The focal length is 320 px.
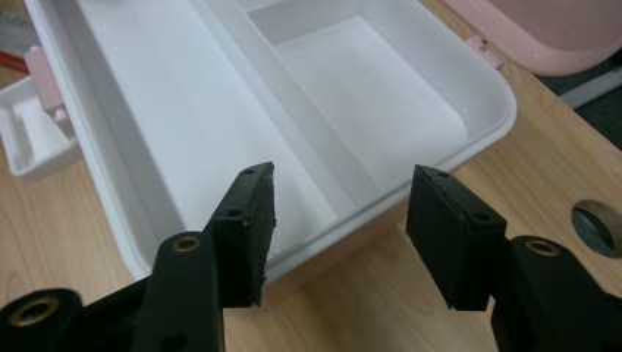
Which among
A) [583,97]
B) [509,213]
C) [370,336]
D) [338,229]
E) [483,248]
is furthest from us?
[583,97]

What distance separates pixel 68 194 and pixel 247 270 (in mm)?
218

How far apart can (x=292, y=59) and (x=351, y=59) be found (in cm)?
5.0

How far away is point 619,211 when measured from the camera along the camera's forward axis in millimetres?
262

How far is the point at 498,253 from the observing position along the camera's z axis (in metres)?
0.071

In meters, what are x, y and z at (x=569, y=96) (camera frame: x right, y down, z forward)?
(0.950, -0.295, 1.152)

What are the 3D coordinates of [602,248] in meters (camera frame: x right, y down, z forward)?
(0.230, 0.056, 0.248)

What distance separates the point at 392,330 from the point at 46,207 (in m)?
0.250

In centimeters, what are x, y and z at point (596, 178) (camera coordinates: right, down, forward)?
(25.1, 0.1, 27.7)

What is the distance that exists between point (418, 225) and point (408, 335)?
5.63 inches

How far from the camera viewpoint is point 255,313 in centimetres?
20.2

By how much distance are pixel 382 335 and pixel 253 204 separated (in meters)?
0.166

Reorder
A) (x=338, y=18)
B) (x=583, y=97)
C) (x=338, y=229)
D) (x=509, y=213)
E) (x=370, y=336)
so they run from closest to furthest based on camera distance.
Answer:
(x=338, y=229), (x=370, y=336), (x=509, y=213), (x=338, y=18), (x=583, y=97)

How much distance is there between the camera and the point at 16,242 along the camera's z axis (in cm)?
20.7

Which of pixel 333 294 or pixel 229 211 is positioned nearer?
pixel 229 211

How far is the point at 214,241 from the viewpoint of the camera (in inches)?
2.92

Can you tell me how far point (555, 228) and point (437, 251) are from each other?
233 mm

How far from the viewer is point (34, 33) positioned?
0.861ft

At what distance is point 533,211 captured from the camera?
0.840 ft

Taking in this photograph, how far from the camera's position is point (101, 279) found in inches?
7.95

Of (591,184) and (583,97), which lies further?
(583,97)

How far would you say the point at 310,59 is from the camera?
10.64 inches

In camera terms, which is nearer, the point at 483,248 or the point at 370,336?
the point at 483,248
